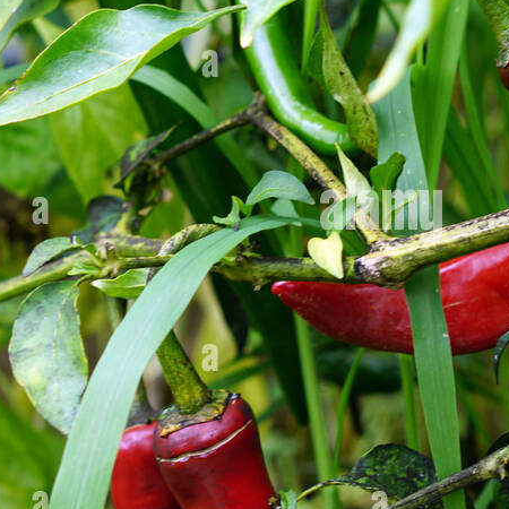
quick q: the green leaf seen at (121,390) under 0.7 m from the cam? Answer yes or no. Yes
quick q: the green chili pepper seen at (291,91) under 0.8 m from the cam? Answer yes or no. Yes
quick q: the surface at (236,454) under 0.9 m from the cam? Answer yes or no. Yes
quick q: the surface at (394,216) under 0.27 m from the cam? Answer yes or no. No
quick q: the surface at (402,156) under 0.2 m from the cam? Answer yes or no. No
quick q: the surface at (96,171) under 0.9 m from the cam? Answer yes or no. Yes
